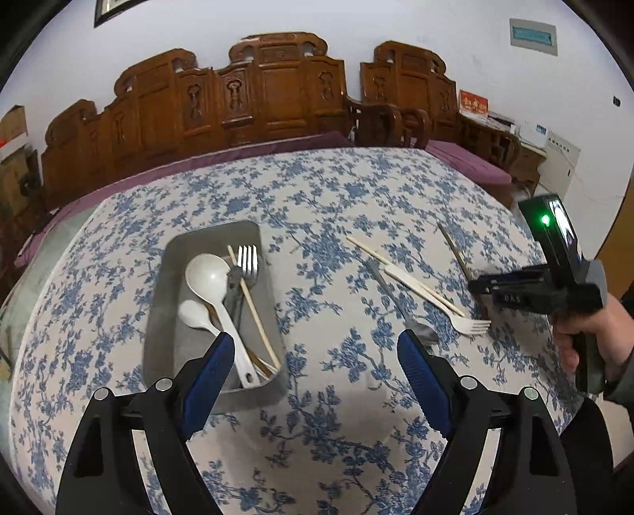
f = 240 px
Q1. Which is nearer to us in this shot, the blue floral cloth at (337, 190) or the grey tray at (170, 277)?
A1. grey tray

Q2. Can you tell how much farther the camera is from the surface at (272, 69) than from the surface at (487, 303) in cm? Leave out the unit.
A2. 67.9

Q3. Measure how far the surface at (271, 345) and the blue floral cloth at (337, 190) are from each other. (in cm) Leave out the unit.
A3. 33.5

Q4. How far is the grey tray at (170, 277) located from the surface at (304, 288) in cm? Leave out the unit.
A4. 16.5

